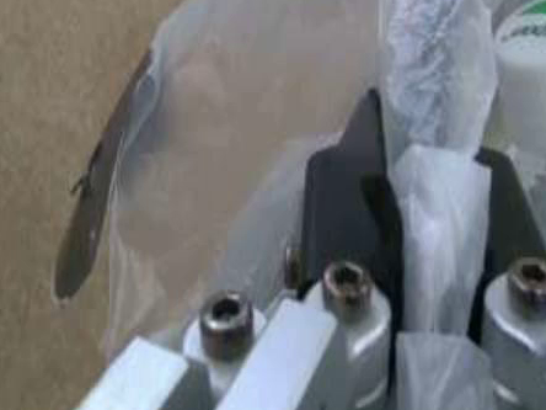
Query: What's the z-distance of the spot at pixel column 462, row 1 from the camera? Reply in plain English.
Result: I'd say 113 mm.
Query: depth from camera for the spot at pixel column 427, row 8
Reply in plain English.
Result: Estimated at 112 mm.
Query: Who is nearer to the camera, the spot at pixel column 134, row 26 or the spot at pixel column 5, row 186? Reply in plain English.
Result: The spot at pixel column 5, row 186 is the nearer one.
